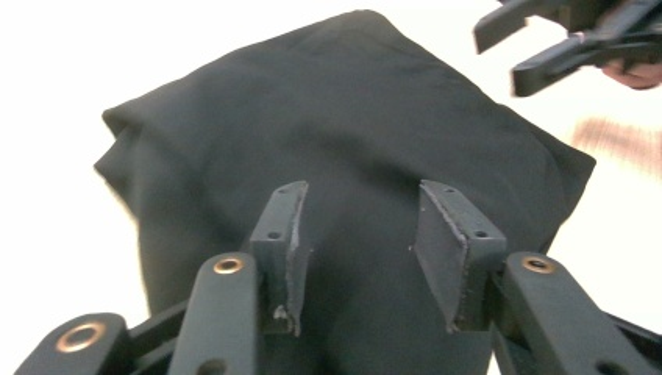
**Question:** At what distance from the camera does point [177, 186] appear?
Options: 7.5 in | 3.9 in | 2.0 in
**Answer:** 7.5 in

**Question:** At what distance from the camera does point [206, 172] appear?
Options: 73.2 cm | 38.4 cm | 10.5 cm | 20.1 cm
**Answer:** 20.1 cm

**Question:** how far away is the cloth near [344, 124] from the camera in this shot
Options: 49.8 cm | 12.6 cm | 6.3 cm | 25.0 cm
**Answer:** 25.0 cm

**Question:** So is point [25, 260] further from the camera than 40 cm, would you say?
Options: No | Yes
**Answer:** No

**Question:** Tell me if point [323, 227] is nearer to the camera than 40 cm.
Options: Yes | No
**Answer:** Yes

